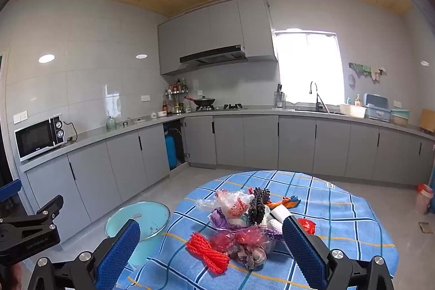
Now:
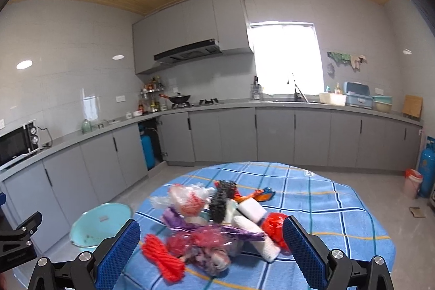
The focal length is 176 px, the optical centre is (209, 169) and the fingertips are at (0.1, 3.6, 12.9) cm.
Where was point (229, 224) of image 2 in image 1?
[266, 226]
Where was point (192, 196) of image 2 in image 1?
[238, 201]
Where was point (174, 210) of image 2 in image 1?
[220, 213]
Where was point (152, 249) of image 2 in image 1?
[198, 246]
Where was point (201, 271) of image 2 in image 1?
[241, 265]
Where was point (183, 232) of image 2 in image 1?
[227, 231]
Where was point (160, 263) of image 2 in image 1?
[206, 257]
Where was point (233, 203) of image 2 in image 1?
[267, 208]
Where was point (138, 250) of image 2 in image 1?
[181, 246]
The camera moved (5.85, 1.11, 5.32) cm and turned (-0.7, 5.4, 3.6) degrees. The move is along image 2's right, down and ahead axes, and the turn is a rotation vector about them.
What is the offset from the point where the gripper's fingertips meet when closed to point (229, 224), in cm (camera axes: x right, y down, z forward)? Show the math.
In image 1: (266, 226)
Lens distortion: too large to triangulate
Depth by eye ≈ 32.5 cm
Right of the camera ≈ 3.9 cm
Down from the camera ≈ 10.5 cm
From the fingertips = (right, down, depth) - fingertips = (3.9, 10.5, 32.5) - (0.1, 3.6, 12.9) = (3.8, 6.9, 19.6) cm
Would the fingertips close on that exact spot? no
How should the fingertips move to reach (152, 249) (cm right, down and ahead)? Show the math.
In image 1: (198, 246)
Lens distortion: too large to triangulate
Depth by eye ≈ 27.9 cm
Right of the camera ≈ -10.2 cm
Down from the camera ≈ 14.3 cm
From the fingertips = (right, down, depth) - fingertips = (-10.2, 14.3, 27.9) - (0.1, 3.6, 12.9) = (-10.3, 10.7, 15.0) cm
Would the fingertips close on that exact spot? no
